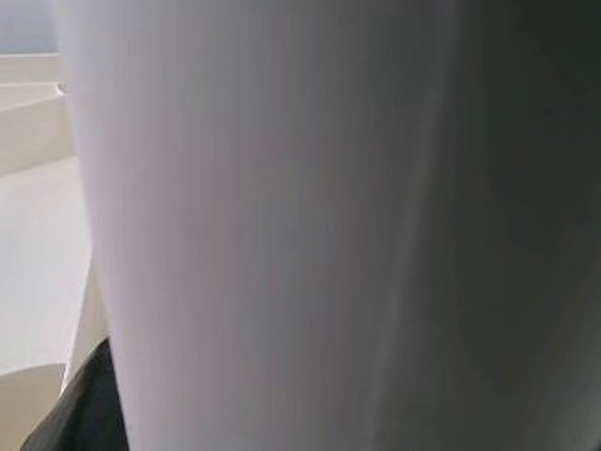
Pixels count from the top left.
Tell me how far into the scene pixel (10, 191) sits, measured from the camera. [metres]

0.261 m

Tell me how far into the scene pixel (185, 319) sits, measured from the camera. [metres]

0.048 m

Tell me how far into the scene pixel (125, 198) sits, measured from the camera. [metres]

0.048 m

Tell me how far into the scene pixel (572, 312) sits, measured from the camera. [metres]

0.047 m

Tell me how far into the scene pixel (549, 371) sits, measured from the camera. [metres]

0.050 m

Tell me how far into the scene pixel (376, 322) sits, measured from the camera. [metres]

0.044 m

